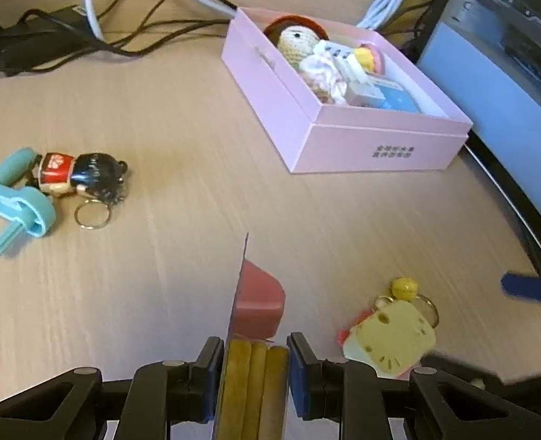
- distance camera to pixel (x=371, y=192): 34 cm
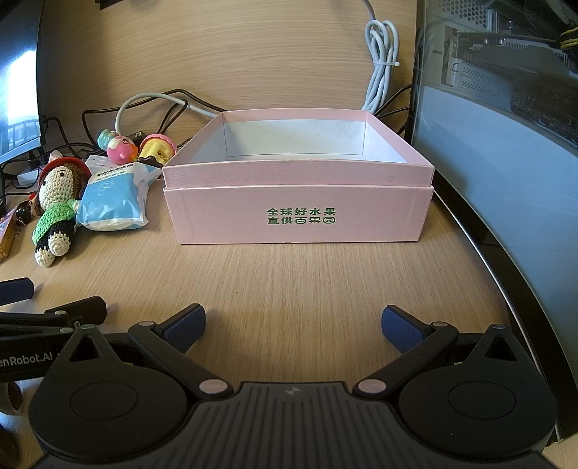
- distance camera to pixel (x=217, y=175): 17 cm
